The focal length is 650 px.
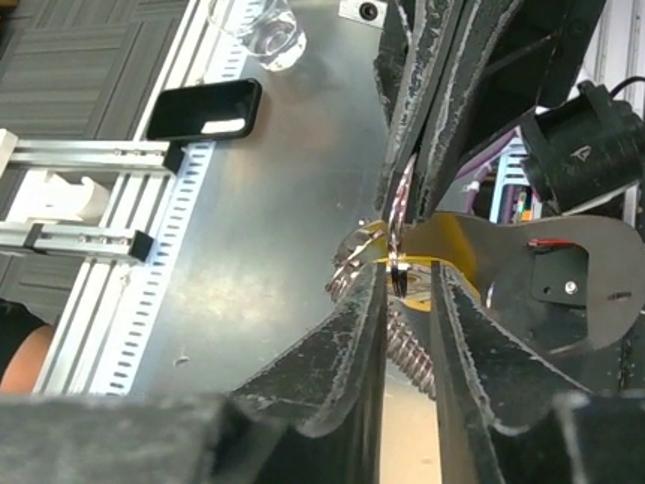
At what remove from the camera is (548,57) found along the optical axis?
7.08 inches

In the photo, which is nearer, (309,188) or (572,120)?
(572,120)

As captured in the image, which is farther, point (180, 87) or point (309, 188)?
point (180, 87)

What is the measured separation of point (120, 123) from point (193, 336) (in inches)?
62.12

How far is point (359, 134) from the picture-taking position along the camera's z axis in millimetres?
685

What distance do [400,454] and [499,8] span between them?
1.548 ft

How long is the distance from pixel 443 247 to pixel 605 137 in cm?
33.4

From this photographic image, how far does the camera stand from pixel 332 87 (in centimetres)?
72.5

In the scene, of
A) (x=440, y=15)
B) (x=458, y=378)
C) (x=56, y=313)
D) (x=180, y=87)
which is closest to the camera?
(x=458, y=378)

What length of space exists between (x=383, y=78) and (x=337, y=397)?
13.1cm

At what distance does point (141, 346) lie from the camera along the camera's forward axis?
70.6 centimetres

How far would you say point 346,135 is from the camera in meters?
0.692

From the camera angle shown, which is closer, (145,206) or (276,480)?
(276,480)

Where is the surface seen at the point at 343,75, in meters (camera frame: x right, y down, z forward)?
(0.025, -0.188, 0.726)

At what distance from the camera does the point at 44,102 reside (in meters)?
2.320

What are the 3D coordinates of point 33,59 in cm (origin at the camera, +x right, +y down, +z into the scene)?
(-102.9, -66.4, 245.3)

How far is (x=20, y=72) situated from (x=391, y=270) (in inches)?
103.53

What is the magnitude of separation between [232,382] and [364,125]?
11.50 inches

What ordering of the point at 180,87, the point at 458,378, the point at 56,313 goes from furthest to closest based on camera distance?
the point at 56,313, the point at 180,87, the point at 458,378

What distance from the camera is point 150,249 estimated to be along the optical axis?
0.749 meters

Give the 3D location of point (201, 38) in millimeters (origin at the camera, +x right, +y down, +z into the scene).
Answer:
(-154, -265, 852)

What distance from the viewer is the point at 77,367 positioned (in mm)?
732

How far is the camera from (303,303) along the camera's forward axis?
25.20 inches
